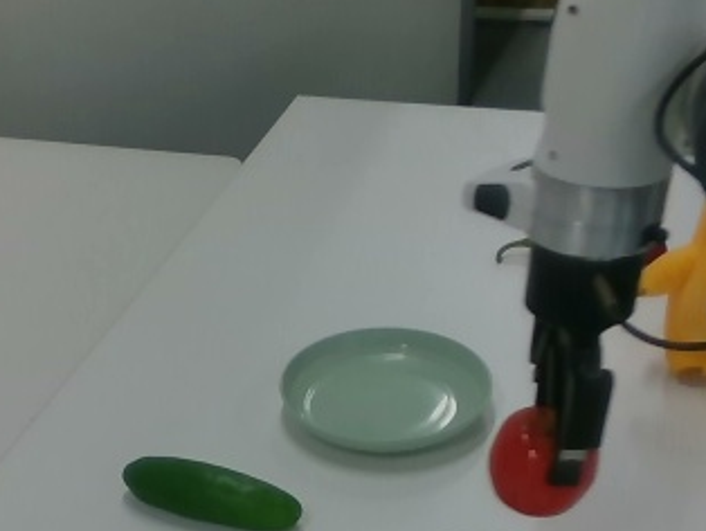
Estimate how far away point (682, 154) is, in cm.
85.7
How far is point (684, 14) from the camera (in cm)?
80.0
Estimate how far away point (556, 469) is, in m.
0.963
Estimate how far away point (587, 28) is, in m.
0.806
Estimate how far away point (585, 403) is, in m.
0.905
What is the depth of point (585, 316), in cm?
90.2
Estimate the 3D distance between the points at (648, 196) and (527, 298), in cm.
11.0
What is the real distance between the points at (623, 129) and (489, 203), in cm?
11.6
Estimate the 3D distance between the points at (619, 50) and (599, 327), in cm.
18.4
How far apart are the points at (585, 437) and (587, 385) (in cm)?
4.4
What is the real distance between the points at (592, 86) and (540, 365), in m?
0.232
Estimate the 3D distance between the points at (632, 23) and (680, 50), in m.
0.037
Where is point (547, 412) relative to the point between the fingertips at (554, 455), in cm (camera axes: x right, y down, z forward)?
0.0, -3.2, 2.1
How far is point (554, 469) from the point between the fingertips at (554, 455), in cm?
4.4
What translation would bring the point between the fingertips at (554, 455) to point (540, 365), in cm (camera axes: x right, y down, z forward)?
-1.3, -6.5, -1.3
